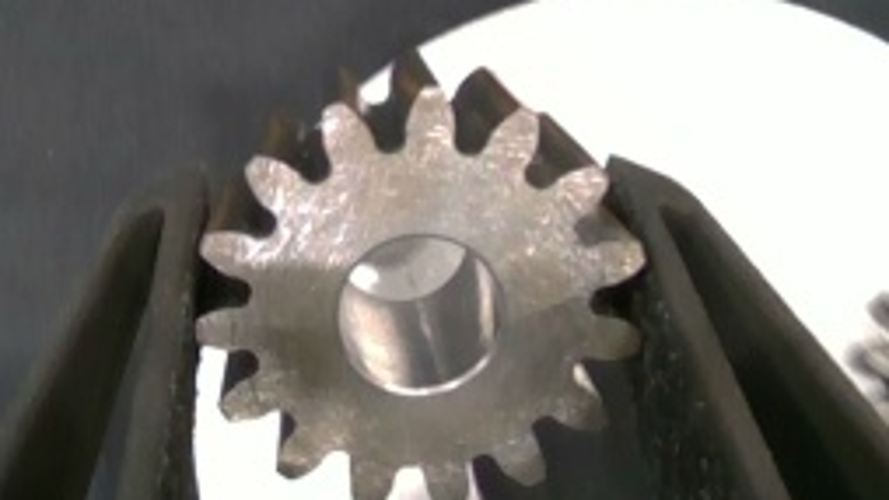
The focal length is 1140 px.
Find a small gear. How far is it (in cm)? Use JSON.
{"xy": [432, 365], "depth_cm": 10.9}
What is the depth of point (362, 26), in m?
0.180
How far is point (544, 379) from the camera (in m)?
0.104
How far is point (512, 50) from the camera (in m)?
0.173
